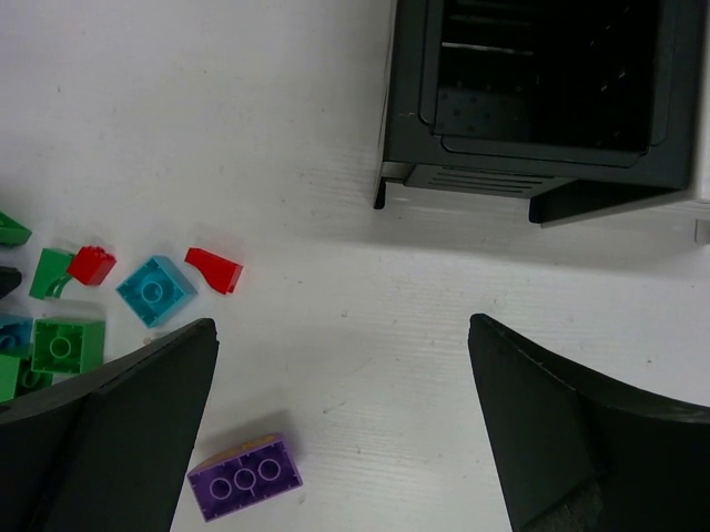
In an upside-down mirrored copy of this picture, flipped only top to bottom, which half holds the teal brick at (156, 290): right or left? left
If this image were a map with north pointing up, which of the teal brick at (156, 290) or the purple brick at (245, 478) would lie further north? the teal brick
